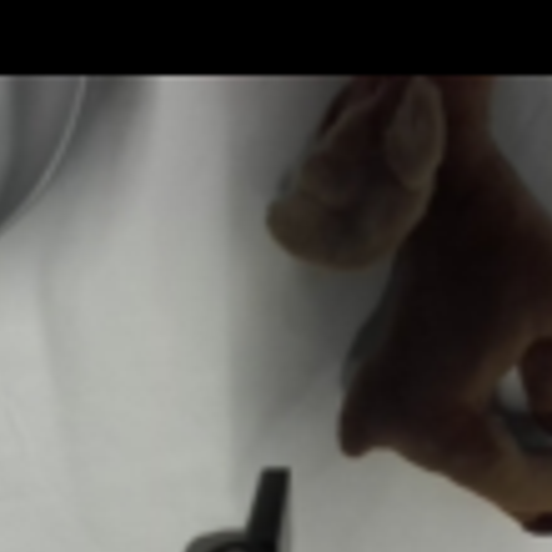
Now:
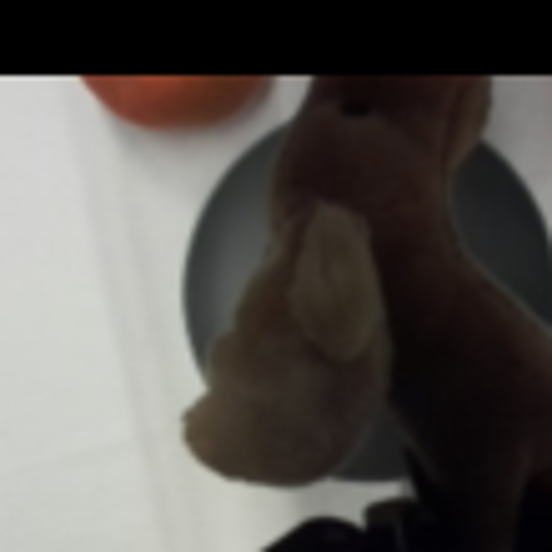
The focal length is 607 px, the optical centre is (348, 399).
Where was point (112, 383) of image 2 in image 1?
out of view
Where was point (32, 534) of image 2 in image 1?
out of view
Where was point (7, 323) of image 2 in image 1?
out of view
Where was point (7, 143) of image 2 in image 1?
out of view
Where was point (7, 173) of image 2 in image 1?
out of view
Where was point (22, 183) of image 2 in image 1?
out of view
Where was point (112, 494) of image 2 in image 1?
out of view
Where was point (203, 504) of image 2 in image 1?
out of view
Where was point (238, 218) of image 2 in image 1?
out of view
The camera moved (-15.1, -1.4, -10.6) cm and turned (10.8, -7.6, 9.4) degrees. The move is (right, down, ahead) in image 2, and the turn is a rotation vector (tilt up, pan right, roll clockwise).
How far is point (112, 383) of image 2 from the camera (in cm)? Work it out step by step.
Match in image 1: out of view, so can't triangulate
Estimated depth: about 36.1 cm
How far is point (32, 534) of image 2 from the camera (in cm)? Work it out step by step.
Match in image 1: out of view, so can't triangulate
Estimated depth: about 38.6 cm
